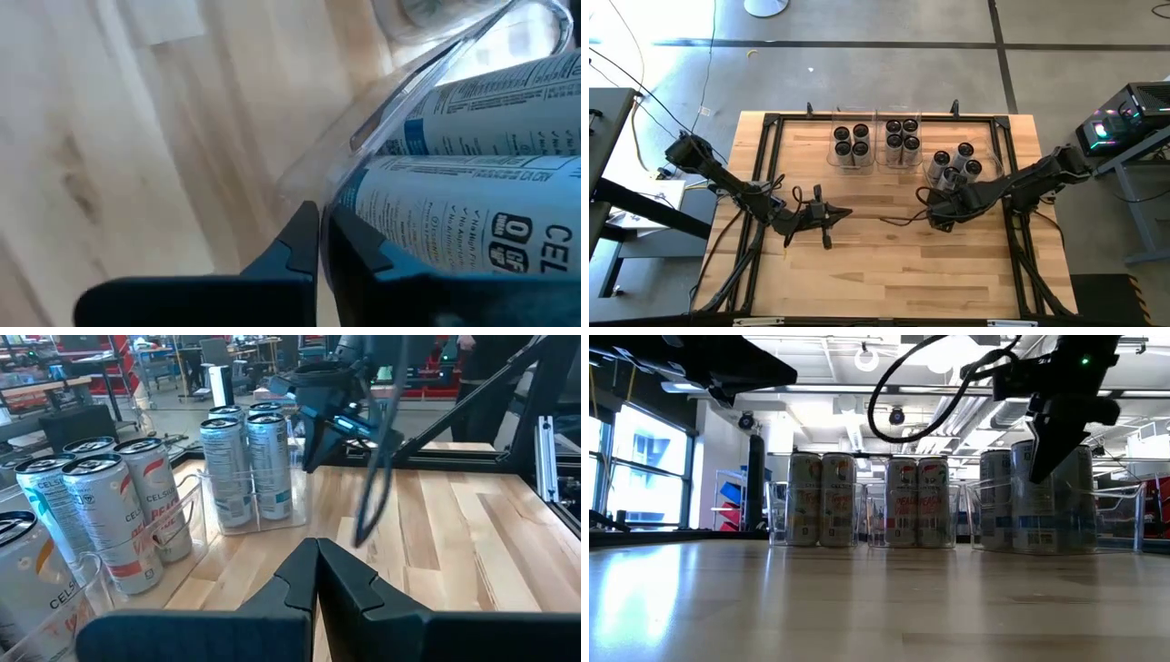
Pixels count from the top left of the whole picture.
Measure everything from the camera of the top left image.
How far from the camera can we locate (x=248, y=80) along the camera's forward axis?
0.627 feet

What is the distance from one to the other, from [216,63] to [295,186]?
93 millimetres

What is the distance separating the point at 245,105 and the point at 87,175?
0.099 m

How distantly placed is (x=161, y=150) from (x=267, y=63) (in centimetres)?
8.7

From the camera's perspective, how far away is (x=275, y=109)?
0.198 meters

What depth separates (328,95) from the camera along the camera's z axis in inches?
8.32

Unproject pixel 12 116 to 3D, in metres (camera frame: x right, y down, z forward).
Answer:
(-0.146, -0.025, 0.150)

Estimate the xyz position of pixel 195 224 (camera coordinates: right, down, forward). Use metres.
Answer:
(-0.063, 0.038, 0.183)

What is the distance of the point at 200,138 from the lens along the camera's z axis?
182mm

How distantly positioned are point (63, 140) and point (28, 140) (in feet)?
0.049

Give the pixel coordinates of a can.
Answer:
(436,200)

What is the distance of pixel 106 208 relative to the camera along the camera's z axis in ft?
0.545

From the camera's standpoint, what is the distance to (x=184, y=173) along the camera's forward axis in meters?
0.180

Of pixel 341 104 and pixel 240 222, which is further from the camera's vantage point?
pixel 341 104

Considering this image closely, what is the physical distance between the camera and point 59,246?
0.159 meters

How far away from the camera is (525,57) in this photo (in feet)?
0.921

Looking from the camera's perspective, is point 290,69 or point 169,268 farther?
point 290,69
